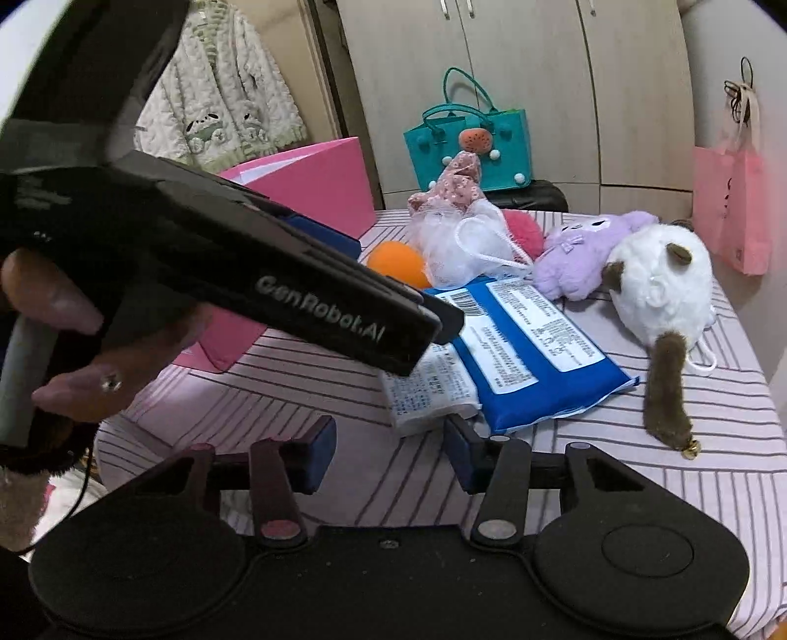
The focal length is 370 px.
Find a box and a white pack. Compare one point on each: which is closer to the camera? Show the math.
Box: pixel (315, 182), depth ≈ 33.1 cm
White pack: pixel (428, 389), depth ≈ 17.9 cm
Depths: 17.9 < 33.1
Answer: white pack
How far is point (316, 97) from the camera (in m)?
1.078
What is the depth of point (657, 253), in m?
0.155
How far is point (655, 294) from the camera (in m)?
0.153
